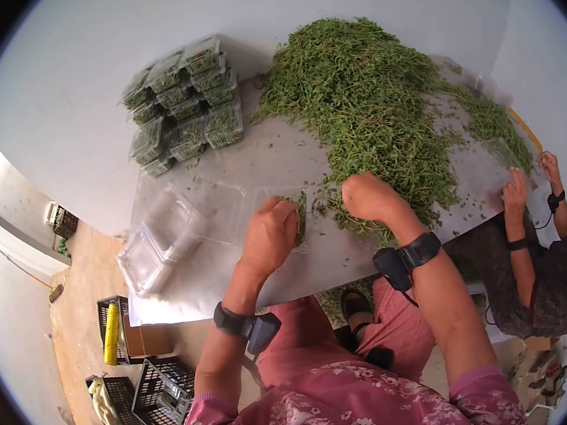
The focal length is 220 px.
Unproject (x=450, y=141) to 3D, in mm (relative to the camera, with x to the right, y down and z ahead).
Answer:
(478, -213, 476)

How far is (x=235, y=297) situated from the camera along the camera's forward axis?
0.292 meters

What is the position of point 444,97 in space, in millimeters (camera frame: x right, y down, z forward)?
(588, -436, 566)

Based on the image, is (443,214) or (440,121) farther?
(440,121)

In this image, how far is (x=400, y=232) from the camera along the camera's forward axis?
0.881 feet

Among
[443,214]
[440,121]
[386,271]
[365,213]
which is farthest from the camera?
[440,121]

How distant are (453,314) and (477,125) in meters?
0.649

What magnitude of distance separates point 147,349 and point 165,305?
0.935 metres

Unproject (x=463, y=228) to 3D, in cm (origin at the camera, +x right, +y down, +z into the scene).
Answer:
(38.6, 3.2, 35.6)

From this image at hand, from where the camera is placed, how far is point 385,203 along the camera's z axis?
0.279m

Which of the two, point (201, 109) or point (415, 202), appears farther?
point (201, 109)

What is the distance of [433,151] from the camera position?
429 millimetres

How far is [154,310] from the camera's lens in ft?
1.317

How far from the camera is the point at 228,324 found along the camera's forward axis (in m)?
0.273

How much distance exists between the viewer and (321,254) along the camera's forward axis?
39.9 centimetres

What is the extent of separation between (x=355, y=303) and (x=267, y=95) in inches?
28.45

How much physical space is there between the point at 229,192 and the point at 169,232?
170 mm

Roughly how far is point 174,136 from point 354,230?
22.12 inches

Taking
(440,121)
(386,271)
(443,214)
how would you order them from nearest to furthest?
(386,271) < (443,214) < (440,121)

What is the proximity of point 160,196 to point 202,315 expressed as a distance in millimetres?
272

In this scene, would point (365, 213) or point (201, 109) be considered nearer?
point (365, 213)

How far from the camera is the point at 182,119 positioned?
0.601 meters

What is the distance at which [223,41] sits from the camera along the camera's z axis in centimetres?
57.1
